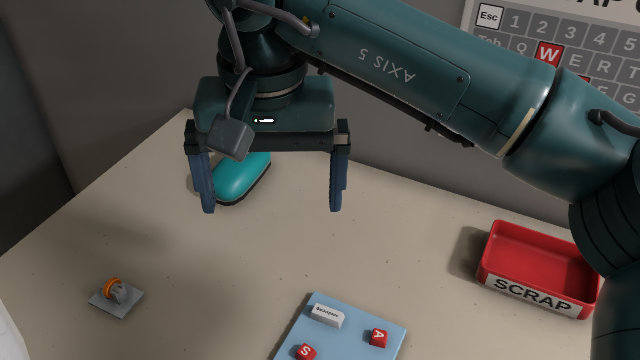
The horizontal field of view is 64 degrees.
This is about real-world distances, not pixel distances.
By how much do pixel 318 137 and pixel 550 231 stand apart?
42.5 cm

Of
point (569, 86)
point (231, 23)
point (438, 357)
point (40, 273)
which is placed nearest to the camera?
point (569, 86)

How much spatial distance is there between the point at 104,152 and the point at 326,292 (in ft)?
2.347

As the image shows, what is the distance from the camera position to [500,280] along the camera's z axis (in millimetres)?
599

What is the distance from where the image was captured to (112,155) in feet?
3.614

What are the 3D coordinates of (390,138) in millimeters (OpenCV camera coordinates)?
(101, -60, 736)

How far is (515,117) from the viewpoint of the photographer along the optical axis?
0.302 m

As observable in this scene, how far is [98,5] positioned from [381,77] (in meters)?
0.686

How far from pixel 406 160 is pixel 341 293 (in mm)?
237

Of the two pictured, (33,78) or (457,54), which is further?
(33,78)

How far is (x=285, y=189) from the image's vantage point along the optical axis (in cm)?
74.2

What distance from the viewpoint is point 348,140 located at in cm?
43.3

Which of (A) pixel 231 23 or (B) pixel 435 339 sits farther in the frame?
(B) pixel 435 339

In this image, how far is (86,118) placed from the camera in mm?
1060

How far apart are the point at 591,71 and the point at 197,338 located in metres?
0.519

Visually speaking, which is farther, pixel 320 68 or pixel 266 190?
pixel 266 190

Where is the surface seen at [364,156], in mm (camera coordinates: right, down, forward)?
(68, -36, 780)

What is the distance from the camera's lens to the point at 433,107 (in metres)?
0.328

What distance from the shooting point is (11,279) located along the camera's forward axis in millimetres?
617

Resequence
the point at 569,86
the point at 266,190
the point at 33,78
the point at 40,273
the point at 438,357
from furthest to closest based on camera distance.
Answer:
the point at 33,78, the point at 266,190, the point at 40,273, the point at 438,357, the point at 569,86

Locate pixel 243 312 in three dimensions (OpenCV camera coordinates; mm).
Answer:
(-88, 152, 587)

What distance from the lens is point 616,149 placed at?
11.36 inches

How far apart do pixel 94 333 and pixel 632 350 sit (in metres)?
0.517
